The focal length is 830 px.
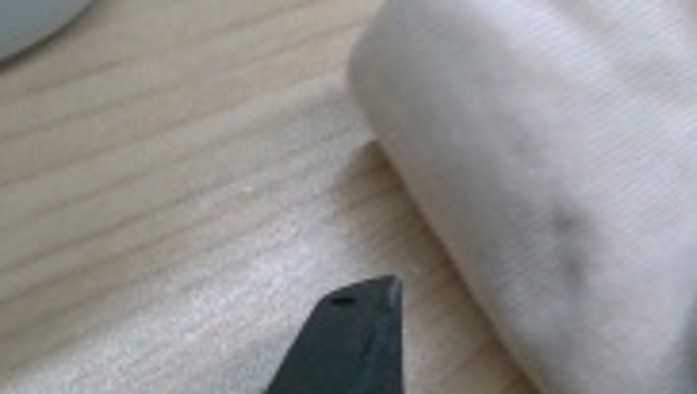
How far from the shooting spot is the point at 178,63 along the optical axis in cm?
13.8

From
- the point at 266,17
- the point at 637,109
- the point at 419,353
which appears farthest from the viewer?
the point at 266,17

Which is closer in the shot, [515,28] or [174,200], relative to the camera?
[515,28]

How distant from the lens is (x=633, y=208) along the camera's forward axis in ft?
0.293

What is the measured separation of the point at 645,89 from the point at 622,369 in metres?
0.032

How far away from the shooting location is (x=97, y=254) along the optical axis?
0.119 m

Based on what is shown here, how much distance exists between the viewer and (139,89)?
13.5cm

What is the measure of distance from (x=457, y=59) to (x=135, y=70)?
0.061 m

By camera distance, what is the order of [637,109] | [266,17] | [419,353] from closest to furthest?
[637,109] < [419,353] < [266,17]

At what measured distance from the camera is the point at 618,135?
91 mm

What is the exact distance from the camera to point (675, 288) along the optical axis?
89 mm

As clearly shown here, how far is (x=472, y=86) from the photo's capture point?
9.3 centimetres

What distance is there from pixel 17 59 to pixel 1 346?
0.151 ft

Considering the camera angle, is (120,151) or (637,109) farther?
(120,151)

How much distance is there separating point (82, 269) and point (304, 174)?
34mm

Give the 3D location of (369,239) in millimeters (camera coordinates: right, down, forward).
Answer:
(3, 6, 124)

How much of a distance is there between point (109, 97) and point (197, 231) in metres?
0.026

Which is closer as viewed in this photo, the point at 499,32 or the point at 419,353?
the point at 499,32

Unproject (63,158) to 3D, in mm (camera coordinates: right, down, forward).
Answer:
(-39, -5, 127)

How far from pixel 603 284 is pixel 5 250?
7.9 cm

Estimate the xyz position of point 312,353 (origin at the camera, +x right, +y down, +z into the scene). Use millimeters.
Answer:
(-3, 15, 79)

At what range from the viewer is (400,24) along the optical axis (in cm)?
9.7

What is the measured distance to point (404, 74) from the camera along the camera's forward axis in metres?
0.098
